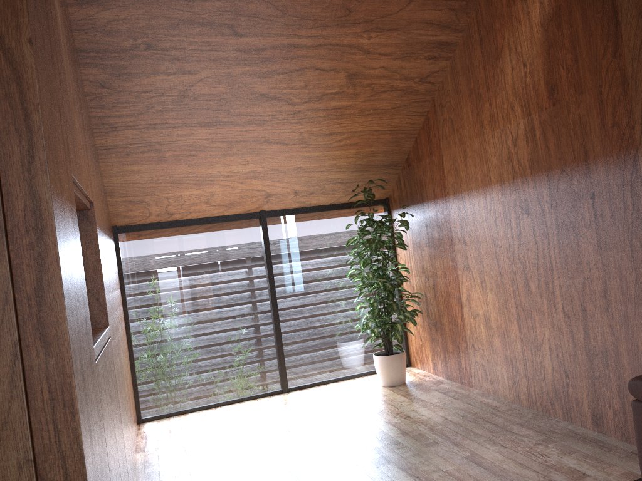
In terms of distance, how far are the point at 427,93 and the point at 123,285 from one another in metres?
2.75

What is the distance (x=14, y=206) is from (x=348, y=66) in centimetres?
261

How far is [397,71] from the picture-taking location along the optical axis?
150 inches

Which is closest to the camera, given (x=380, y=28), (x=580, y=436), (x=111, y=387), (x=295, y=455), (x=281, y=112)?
(x=111, y=387)

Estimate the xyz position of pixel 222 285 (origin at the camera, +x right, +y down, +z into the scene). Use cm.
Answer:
(-90, 35, 462)

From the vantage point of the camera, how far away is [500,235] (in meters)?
3.57

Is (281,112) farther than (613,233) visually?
Yes

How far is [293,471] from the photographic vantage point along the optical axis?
2.98 metres

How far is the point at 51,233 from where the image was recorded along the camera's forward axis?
1.50m

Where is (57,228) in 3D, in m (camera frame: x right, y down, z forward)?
(-0.75, -0.04, 1.53)

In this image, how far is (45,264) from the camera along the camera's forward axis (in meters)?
1.49

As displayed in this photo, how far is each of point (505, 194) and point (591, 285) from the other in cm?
83

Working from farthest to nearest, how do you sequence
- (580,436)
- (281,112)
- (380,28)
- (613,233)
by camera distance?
(281,112) → (380,28) → (580,436) → (613,233)

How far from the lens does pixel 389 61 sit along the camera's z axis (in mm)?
3709

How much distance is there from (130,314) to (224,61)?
7.12 ft

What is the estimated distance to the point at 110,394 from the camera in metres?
2.45

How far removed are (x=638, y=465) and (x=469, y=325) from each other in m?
1.63

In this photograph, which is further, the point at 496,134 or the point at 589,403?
the point at 496,134

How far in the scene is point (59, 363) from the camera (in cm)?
149

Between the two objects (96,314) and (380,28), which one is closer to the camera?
(96,314)

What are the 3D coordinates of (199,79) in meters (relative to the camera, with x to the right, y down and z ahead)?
(-0.80, -1.01, 3.41)

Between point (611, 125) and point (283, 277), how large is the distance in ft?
9.48

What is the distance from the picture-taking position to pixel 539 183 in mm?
3166
